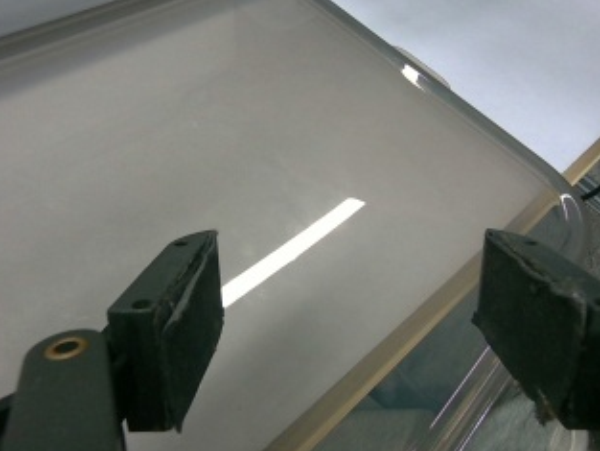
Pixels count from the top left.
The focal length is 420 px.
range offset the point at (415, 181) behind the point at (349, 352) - 4.4cm
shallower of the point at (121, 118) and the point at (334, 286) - The point at (334, 286)
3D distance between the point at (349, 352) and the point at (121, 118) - 13.2cm
